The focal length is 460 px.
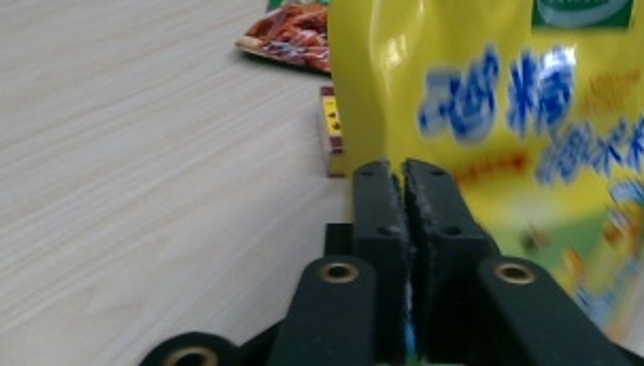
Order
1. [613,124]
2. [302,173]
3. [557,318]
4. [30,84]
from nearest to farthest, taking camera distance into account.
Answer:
[557,318]
[613,124]
[302,173]
[30,84]

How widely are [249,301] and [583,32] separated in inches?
6.96

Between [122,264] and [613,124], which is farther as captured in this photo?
[122,264]

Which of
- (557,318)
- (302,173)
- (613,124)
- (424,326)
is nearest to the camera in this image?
(557,318)

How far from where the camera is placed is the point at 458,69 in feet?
0.457

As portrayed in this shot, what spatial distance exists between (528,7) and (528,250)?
79 millimetres

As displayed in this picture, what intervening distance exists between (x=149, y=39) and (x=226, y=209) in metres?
0.180

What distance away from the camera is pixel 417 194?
0.092 metres

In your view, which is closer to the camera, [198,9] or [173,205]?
[173,205]

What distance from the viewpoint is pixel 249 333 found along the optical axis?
0.685 feet

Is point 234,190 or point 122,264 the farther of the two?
point 234,190

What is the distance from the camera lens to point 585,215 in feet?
0.521

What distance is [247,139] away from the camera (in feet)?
0.956

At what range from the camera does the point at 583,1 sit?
0.149 meters

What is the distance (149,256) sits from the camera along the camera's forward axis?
0.759 ft

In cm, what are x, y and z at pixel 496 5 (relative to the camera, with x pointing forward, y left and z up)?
(13.0, -5.1, 5.2)

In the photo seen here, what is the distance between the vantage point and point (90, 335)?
0.671 feet

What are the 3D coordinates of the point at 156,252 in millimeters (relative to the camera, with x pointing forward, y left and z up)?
(233, 81, -34)

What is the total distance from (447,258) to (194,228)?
189 millimetres

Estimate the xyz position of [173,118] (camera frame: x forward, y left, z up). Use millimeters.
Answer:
(299, 94, 41)

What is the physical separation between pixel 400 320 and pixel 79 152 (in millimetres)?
251

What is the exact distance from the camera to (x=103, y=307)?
0.213 metres

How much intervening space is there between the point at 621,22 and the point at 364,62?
10.6cm
